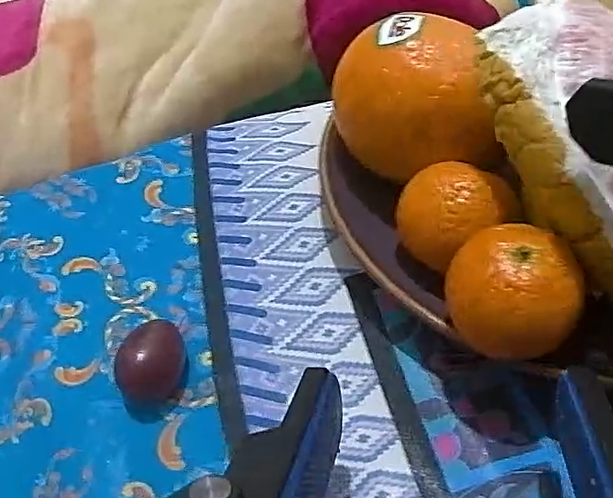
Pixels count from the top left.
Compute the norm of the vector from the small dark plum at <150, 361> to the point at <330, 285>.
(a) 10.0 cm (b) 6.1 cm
(b) 6.1 cm
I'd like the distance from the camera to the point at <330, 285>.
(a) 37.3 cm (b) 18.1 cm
(b) 18.1 cm
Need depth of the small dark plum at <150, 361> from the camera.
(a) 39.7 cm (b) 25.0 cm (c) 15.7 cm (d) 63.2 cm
(c) 15.7 cm
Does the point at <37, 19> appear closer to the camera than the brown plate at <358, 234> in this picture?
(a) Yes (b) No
(b) No
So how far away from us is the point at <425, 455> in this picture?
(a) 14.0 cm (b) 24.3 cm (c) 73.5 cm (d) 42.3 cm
(a) 14.0 cm
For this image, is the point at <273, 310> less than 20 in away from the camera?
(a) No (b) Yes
(b) Yes
